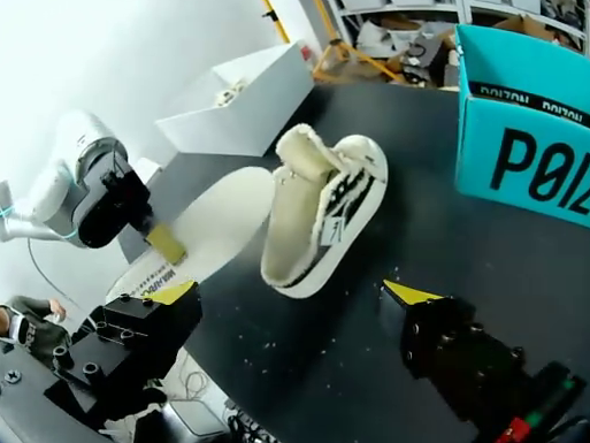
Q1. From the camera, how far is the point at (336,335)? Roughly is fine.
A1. 26cm

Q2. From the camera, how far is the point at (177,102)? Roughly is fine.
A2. 65cm

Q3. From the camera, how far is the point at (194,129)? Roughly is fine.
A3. 54cm

